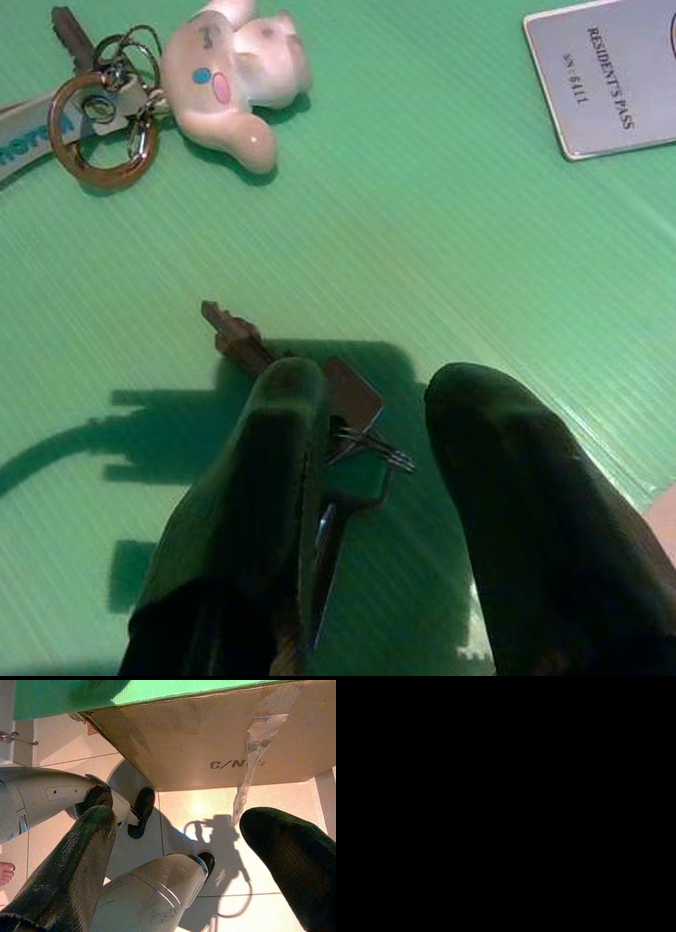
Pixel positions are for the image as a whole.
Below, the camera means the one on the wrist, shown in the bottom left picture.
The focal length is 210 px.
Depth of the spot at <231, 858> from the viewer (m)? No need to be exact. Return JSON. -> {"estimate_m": 0.67}
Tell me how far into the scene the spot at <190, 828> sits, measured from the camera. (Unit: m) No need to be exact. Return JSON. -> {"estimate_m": 0.71}
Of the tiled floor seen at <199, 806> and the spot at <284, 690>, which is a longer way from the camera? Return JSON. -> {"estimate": "tiled floor seen at <199, 806>"}
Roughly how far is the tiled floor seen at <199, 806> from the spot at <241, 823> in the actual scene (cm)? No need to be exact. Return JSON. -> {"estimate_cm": 62}
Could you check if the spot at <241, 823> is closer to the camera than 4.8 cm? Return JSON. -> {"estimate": false}
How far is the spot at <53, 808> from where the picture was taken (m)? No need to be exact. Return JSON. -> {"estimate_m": 0.32}
